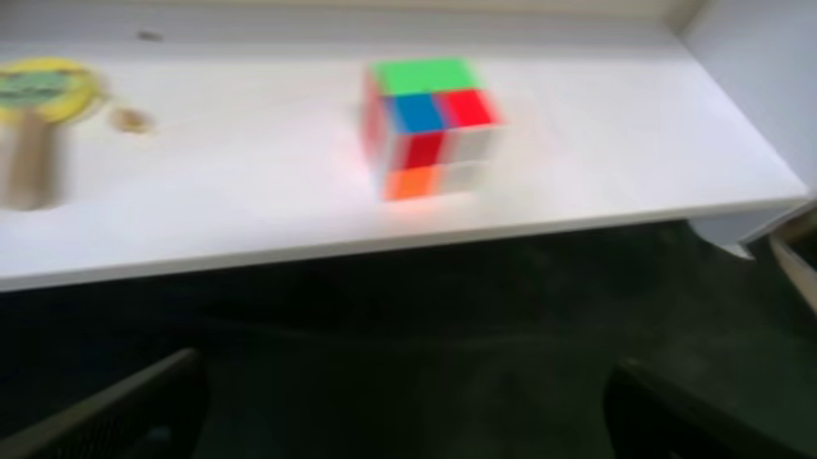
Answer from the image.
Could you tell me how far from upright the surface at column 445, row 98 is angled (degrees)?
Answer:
90
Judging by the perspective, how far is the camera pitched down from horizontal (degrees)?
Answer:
56
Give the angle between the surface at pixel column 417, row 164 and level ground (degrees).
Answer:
89
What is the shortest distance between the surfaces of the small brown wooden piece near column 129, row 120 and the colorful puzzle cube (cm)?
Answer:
11.5
